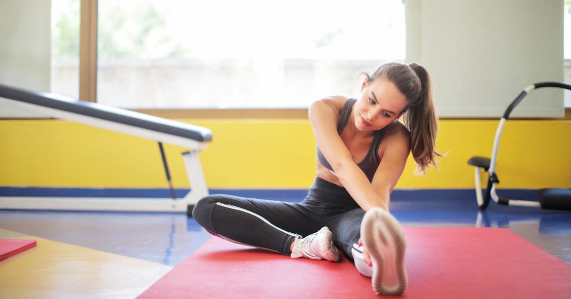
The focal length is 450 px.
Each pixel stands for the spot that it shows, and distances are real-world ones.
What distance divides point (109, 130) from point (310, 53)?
5.35 feet

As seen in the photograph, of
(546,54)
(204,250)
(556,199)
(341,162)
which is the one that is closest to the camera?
(341,162)

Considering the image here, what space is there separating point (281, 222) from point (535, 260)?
33.9 inches

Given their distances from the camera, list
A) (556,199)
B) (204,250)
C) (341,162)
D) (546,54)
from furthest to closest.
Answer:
(546,54), (556,199), (204,250), (341,162)

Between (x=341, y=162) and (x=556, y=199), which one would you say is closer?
(x=341, y=162)

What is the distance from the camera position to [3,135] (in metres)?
3.33

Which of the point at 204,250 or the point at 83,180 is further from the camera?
the point at 83,180

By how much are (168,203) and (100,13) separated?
1.74 m

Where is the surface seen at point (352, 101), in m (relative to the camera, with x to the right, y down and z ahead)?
(0.24, -0.17, 1.61)

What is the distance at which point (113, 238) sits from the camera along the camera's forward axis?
2.00 m

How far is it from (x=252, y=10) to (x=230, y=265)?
2554 millimetres

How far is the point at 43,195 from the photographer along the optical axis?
10.8 feet

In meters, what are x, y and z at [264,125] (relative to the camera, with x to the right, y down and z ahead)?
(-0.15, -0.17, 3.30)

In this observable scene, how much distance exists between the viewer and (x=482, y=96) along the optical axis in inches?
126

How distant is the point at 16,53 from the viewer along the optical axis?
11.1 ft

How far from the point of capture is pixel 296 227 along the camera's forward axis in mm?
1634

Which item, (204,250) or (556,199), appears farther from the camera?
(556,199)

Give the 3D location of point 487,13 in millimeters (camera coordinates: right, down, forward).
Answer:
(1425, -962, 3186)

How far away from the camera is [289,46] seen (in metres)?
3.51

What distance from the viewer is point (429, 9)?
3.22m

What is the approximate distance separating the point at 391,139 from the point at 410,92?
21 centimetres

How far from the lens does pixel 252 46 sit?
3.52m

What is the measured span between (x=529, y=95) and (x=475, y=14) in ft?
2.28
